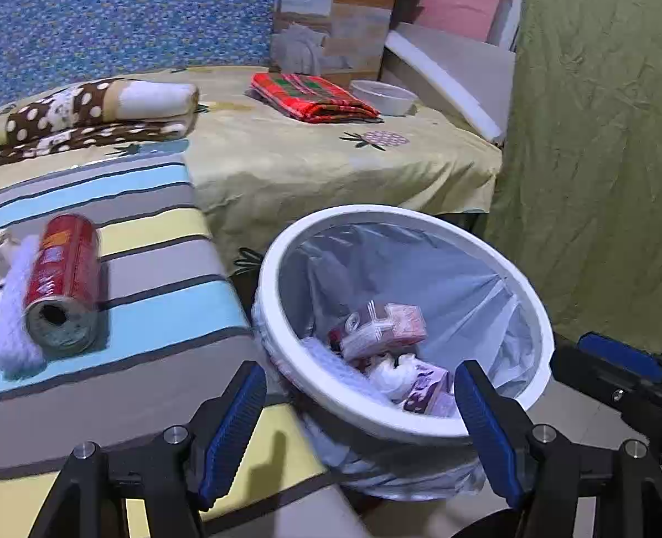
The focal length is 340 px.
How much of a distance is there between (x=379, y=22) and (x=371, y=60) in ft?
0.536

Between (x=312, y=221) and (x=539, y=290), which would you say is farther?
(x=539, y=290)

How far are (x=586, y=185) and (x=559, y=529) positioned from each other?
990 mm

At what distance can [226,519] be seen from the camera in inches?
4.68

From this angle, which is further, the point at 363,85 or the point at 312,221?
the point at 363,85

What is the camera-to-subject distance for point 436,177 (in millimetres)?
764

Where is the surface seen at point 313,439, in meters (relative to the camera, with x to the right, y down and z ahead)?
(-0.014, 0.117, 0.214)

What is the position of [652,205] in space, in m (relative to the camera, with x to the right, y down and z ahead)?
(0.857, -0.180, 0.597)

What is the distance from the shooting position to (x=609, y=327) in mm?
783

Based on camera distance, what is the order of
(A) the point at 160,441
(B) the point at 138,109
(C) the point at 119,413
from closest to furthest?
(A) the point at 160,441
(C) the point at 119,413
(B) the point at 138,109

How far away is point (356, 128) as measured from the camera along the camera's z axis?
2.667ft

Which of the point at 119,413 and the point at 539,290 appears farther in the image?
the point at 539,290

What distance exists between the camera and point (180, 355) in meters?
0.183

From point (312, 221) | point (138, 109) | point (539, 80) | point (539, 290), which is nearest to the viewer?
point (312, 221)

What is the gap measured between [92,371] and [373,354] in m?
0.246

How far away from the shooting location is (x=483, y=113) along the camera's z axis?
920 mm

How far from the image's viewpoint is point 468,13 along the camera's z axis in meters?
0.899

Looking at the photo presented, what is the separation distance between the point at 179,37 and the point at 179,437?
1.468 meters

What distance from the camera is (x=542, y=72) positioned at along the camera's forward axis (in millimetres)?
711

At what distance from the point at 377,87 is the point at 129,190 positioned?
3.455 feet

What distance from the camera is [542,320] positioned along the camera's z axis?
0.248 metres

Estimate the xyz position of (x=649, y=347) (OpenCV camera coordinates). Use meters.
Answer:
(0.975, 0.241, 0.685)

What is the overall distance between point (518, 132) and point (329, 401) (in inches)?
37.76
